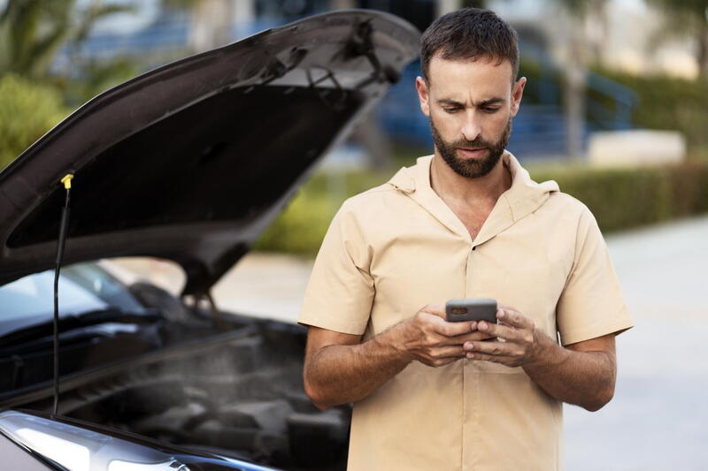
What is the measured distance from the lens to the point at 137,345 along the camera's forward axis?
3.29 m

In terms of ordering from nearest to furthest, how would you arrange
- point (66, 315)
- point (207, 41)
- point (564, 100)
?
point (66, 315) < point (207, 41) < point (564, 100)

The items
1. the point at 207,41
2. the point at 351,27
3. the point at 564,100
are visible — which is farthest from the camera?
the point at 564,100

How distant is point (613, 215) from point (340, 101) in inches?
500

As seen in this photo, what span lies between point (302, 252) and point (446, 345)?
966 cm

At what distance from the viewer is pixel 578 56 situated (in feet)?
61.1

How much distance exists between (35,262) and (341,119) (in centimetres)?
110

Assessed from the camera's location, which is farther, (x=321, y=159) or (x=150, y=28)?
(x=150, y=28)

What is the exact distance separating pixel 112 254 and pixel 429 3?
73.6ft

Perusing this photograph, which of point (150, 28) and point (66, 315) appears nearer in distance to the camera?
point (66, 315)

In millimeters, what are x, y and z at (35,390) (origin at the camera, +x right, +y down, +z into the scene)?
(-933, 454, 2621)

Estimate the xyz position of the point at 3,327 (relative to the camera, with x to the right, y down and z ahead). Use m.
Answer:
(-1.12, 0.30, 2.87)

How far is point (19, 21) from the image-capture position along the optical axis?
7965 millimetres

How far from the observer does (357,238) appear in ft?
6.23

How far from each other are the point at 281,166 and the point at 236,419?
0.90 m

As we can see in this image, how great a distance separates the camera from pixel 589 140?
21078mm

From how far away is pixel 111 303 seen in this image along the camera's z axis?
3.40 m

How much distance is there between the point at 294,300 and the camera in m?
8.96

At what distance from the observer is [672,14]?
1124 inches

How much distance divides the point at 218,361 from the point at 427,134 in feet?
56.3

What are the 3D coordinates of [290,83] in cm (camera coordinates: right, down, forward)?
(-18, -44, 259)

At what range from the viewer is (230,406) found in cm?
318

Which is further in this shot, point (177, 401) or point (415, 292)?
point (177, 401)
